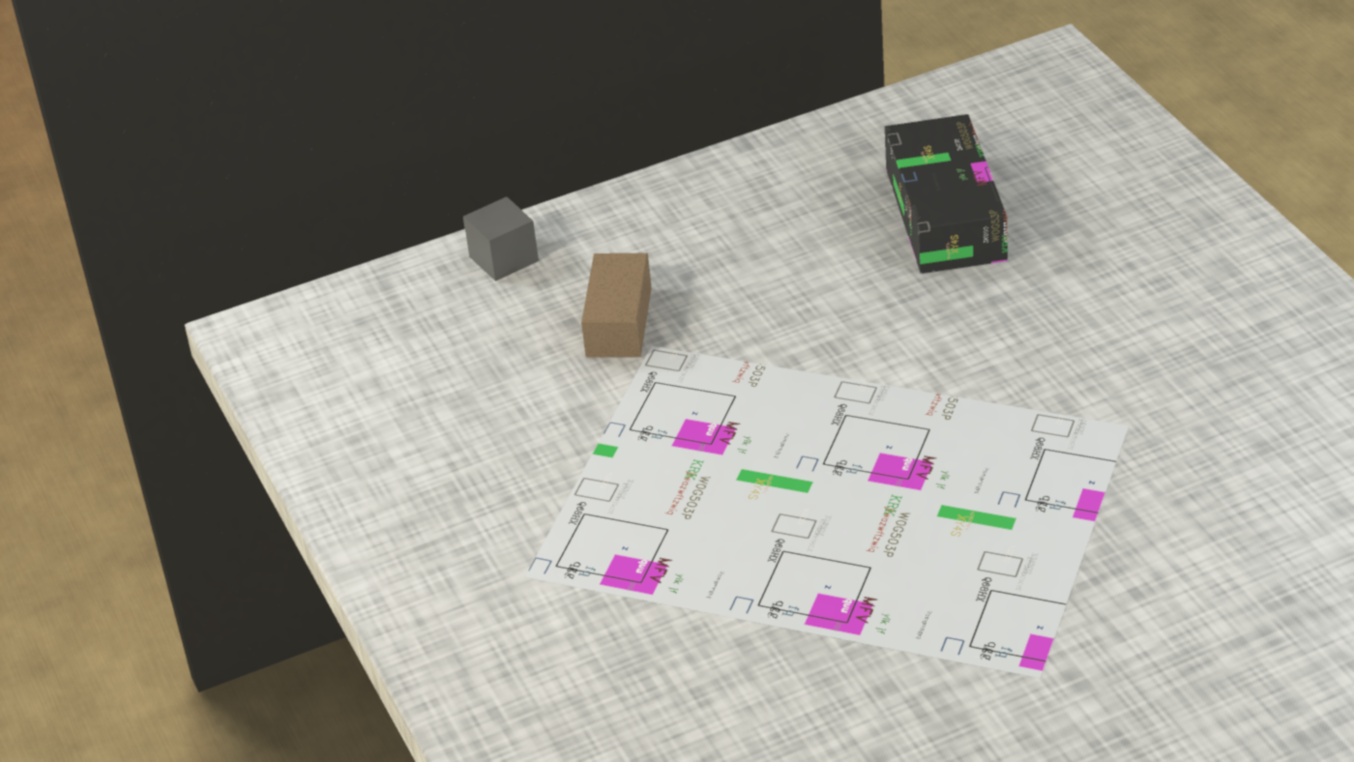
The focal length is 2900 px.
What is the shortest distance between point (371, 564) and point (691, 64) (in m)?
0.76

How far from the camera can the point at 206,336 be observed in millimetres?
1824

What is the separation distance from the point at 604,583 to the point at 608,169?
74.9 cm

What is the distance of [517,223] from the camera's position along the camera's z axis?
6.018ft

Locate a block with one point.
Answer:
(501, 239)

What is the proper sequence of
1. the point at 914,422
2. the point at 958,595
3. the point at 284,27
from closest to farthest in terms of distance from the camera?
the point at 958,595 → the point at 914,422 → the point at 284,27

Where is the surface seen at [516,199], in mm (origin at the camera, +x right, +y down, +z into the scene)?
(-127, -143, 2296)

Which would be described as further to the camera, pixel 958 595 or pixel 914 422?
pixel 914 422

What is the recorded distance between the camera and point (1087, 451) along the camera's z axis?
167.9 centimetres

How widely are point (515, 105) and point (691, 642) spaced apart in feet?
2.49

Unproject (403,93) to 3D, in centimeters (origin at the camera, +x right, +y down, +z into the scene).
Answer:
(-20.6, -21.7, 219.1)

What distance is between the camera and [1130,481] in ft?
5.44

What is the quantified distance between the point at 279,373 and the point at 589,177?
575 mm

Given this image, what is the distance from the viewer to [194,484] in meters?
2.32

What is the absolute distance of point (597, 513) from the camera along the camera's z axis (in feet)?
5.48

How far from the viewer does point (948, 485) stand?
166.5cm

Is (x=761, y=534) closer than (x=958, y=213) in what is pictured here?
Yes

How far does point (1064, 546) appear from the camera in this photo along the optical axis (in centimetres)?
162.0
